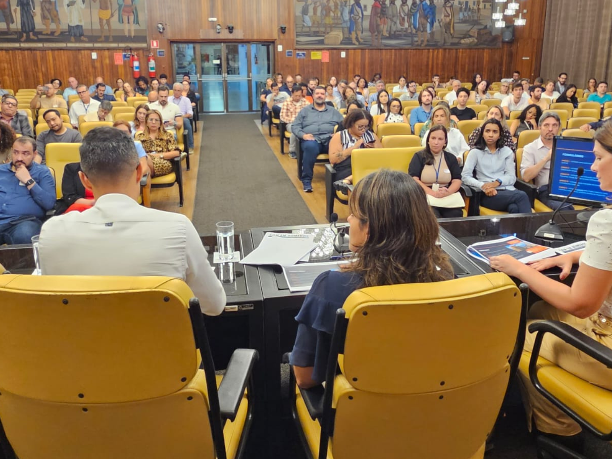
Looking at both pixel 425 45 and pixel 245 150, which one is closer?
pixel 245 150

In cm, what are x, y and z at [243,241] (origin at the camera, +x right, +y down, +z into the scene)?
(-28, 5, 249)

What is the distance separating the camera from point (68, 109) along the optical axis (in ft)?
34.8

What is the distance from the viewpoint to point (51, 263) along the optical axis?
1.61m

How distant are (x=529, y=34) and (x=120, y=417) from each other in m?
16.4

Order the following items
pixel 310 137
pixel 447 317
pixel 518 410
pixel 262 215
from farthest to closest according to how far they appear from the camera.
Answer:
1. pixel 310 137
2. pixel 262 215
3. pixel 518 410
4. pixel 447 317

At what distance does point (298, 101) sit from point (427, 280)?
7.39 m

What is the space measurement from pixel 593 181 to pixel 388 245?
1.89m

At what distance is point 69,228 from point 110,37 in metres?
13.3

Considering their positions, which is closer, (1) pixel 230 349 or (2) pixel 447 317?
(2) pixel 447 317

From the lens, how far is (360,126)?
538 cm

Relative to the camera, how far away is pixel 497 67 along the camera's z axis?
15351 millimetres

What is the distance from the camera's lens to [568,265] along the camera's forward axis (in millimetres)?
2040

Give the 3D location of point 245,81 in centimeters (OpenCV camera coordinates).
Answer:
(-157, -386, 1439)

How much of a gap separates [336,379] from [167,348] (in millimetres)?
418

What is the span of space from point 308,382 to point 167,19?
13.6 metres

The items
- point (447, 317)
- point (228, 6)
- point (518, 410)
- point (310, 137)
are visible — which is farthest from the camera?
point (228, 6)

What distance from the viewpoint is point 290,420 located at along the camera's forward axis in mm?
2272

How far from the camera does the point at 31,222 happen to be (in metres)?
3.71

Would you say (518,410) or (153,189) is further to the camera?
(153,189)

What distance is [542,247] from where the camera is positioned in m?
2.30

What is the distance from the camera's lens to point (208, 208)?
5741mm

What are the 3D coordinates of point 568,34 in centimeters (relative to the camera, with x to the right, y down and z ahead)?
(685, -510, 1415)
